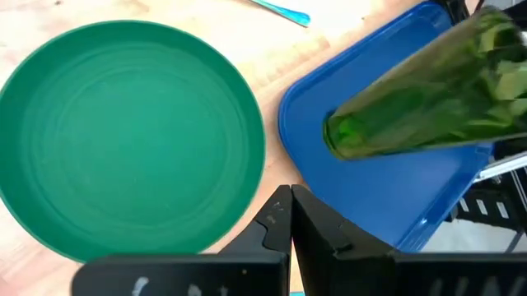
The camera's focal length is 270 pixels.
Q: hmm, the slender iridescent light-blue metal fork at [297, 16]... left of my hand or right? Reply in plain English.
A: Going by the photo, right.
Q: Is the gripper going to be short of the slender iridescent light-blue metal fork at [297, 16] even after moving 220mm in the direction it points? True or false?
A: true
Q: tell me up or down in the wrist image to point at the slender iridescent light-blue metal fork at [297, 16]
Reply in plain English.
A: Up, toward the slender iridescent light-blue metal fork at [297, 16].
